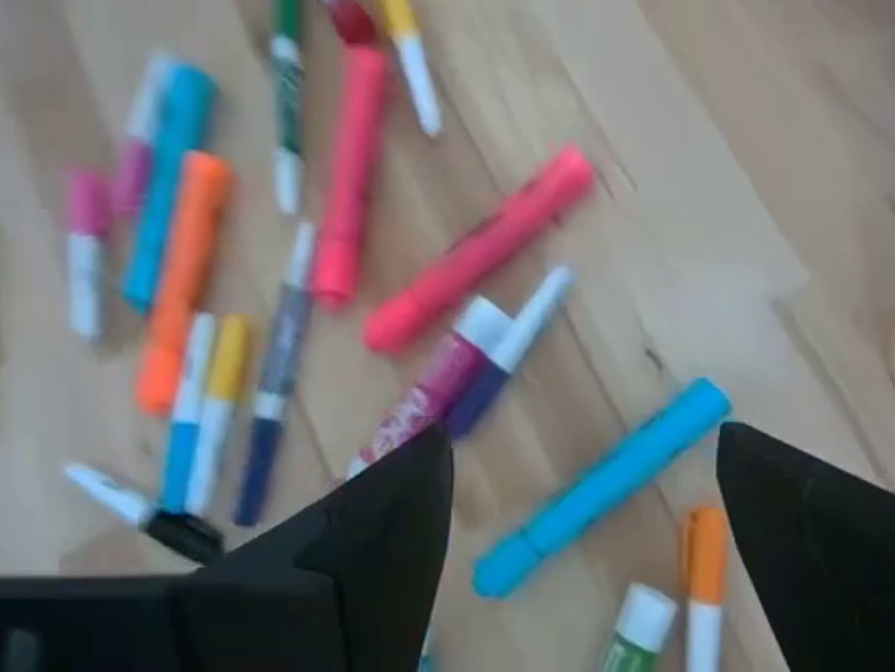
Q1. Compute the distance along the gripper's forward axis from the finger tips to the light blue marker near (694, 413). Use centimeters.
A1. approx. 11.0 centimeters

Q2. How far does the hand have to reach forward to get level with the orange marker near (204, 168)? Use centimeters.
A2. approx. 19.4 centimeters

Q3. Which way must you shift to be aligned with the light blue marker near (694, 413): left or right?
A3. right

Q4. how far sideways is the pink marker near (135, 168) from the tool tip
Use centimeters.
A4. 20.3 centimeters left

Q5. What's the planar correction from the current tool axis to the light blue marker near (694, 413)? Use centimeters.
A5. 5.3 centimeters right, 5.2 centimeters down

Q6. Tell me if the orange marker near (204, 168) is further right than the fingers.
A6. no

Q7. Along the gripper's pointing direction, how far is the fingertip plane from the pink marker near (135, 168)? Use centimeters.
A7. approx. 20.7 centimeters

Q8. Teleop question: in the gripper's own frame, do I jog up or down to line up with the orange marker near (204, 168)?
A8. up

